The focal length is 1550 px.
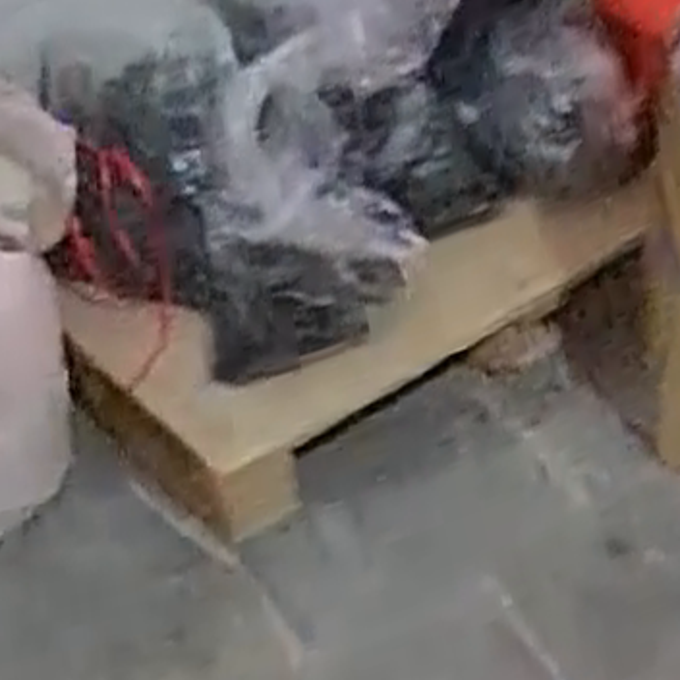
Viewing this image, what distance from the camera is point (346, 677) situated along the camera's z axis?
1478 millimetres

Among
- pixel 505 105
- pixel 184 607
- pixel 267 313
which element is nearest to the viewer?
pixel 184 607

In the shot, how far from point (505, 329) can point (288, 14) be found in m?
0.443

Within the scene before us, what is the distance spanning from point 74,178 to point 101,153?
46 mm

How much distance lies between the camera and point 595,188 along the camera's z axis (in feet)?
6.314

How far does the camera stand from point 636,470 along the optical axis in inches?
67.91

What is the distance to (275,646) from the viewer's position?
4.865 ft

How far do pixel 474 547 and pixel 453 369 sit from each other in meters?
0.233

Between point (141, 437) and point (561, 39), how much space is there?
27.08 inches

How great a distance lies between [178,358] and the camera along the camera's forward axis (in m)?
1.730

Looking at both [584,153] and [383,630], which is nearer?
[383,630]

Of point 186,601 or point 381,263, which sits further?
point 381,263

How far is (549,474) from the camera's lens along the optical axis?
174.0 centimetres

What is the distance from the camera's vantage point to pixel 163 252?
68.07 inches

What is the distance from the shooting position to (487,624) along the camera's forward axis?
1598 millimetres

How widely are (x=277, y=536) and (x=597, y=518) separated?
0.349 metres

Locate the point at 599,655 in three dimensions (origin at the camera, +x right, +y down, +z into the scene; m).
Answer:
(0.260, 0.317, 1.565)

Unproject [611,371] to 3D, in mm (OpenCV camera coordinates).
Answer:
(312, 37, 1800)

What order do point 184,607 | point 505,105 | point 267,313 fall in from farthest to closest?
point 505,105
point 267,313
point 184,607

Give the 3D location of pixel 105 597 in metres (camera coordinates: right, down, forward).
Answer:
(-0.245, 0.269, 1.603)

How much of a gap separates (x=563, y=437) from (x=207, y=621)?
48.6 centimetres

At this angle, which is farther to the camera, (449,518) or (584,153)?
(584,153)

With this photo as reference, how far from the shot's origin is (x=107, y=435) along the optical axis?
68.07 inches
